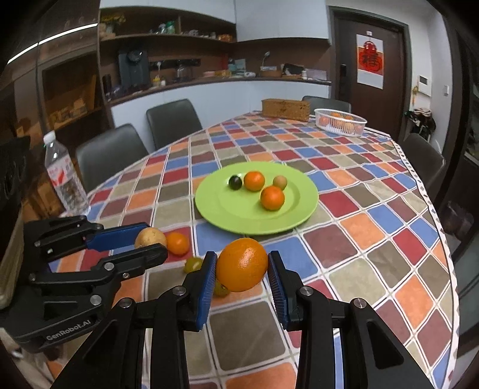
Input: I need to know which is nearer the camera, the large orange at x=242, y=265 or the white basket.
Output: The large orange
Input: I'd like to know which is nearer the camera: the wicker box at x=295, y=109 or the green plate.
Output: The green plate
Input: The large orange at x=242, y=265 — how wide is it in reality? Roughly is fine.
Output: About 32 mm
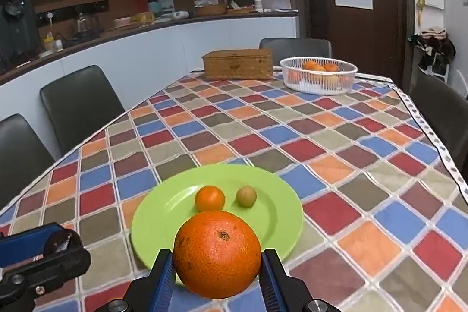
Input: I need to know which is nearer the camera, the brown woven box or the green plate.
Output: The green plate
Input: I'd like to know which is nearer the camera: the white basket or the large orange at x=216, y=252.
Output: The large orange
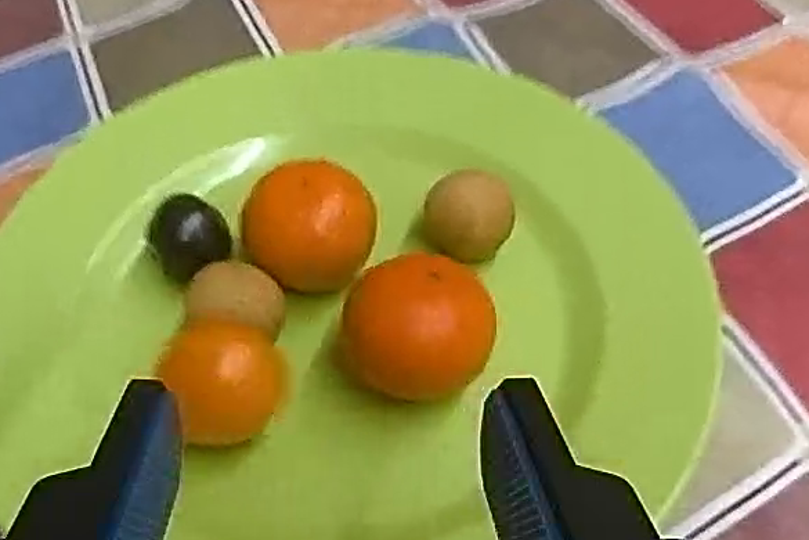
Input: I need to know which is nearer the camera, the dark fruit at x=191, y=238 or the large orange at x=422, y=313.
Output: The large orange
